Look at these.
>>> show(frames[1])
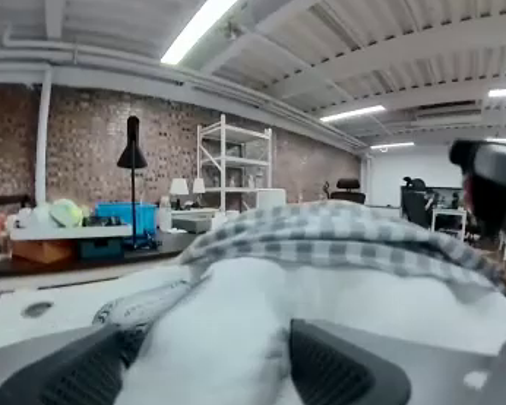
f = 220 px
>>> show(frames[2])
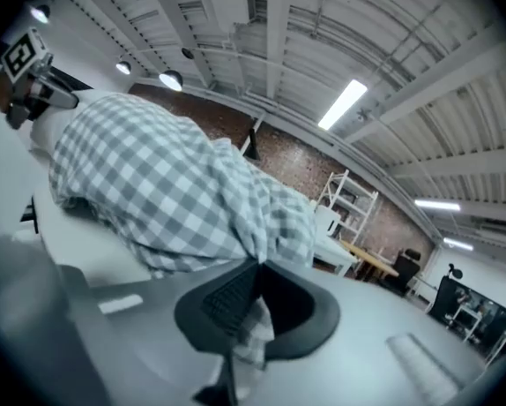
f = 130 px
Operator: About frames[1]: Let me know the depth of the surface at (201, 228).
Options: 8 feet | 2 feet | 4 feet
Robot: 4 feet
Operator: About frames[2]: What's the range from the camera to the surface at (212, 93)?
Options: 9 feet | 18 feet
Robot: 9 feet
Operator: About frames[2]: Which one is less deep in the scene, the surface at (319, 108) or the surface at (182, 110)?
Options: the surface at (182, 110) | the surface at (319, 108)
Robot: the surface at (319, 108)
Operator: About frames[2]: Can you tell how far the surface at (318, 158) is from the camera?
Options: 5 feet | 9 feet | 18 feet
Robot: 9 feet
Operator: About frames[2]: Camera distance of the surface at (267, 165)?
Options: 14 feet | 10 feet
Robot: 10 feet
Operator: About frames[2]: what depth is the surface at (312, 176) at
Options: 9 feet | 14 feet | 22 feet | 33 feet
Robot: 9 feet
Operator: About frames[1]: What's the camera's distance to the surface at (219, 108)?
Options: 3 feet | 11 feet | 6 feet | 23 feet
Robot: 11 feet
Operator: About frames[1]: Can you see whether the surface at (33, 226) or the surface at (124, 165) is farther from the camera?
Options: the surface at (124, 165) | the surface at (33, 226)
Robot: the surface at (124, 165)
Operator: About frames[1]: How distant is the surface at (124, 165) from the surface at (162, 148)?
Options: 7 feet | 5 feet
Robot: 7 feet
